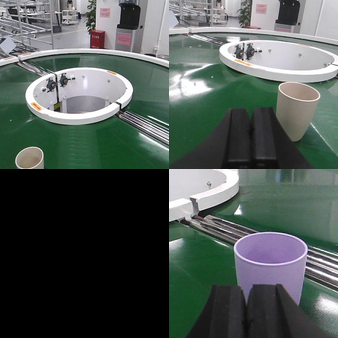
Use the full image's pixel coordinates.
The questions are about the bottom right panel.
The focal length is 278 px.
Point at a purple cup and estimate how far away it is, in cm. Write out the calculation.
Position in the image: (270, 265)
Edges: (236, 264), (305, 270)
Span in the image = √((305 − 236)² + (270 − 264)²) = 69 px
Actual span ≈ 7.0 cm
Distance from the camera = focal length × actual span ÷ span in the image = 278 × 7.0 ÷ 69 = 28.2 cm
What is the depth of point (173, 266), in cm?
46.1
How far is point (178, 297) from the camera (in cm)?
38.3
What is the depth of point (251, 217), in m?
0.653
